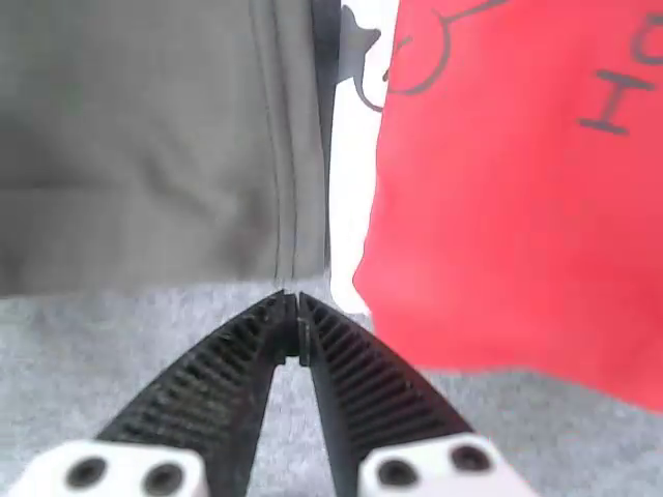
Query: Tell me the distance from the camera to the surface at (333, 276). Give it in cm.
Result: 18.3
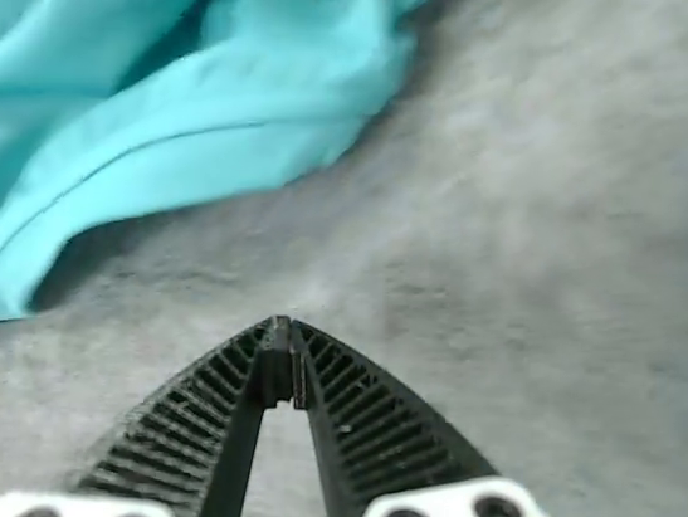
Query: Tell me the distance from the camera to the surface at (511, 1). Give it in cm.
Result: 16.8
